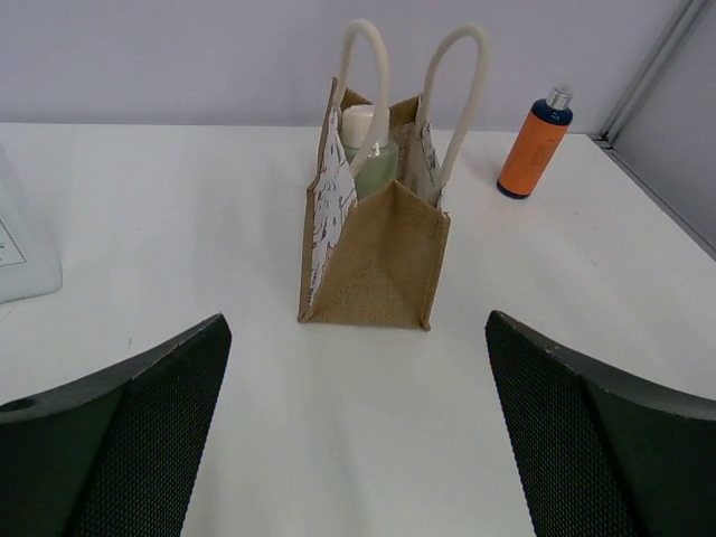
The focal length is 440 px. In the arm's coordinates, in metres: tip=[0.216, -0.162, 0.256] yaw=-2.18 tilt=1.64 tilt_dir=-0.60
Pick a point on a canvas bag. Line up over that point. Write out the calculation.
Canvas bag: pixel (374, 252)
Spot straight below the gripper: (308, 519)
Gap right in the image ~ 0.037 m
Gap up in the image ~ 0.198 m
Image right, in the arm's axes = (cos(yaw), sin(yaw)) = (cos(-2.18), sin(-2.18)) = (-0.572, -0.820)
Image up, in the arm's axes = (-sin(yaw), cos(yaw)) = (0.820, -0.572)
Move = gap right * image right + gap up * image up = 0.037 * (-0.572, -0.820) + 0.198 * (0.820, -0.572) = (0.141, -0.144) m
Target = tip + move = (0.216, -0.162) + (0.141, -0.144) = (0.357, -0.306) m
Distance to move = sqrt(0.141**2 + (-0.144)**2) = 0.202 m
Already lined up (within 0.02 m)? 0.202 >= 0.02, so no
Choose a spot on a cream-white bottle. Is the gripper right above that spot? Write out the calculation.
Cream-white bottle: pixel (378, 170)
Spot straight below the gripper: (308, 519)
Gap right in the image ~ 0.036 m
Gap up in the image ~ 0.268 m
Image right, in the arm's axes = (cos(yaw), sin(yaw)) = (cos(-2.18), sin(-2.18)) = (-0.572, -0.820)
Image up, in the arm's axes = (-sin(yaw), cos(yaw)) = (0.820, -0.572)
Move = gap right * image right + gap up * image up = 0.036 * (-0.572, -0.820) + 0.268 * (0.820, -0.572) = (0.199, -0.183) m
Target = tip + move = (0.216, -0.162) + (0.199, -0.183) = (0.415, -0.345) m
Distance to move = sqrt(0.199**2 + (-0.183)**2) = 0.270 m
Lined up (within 0.02 m)? 0.270 >= 0.02, so no
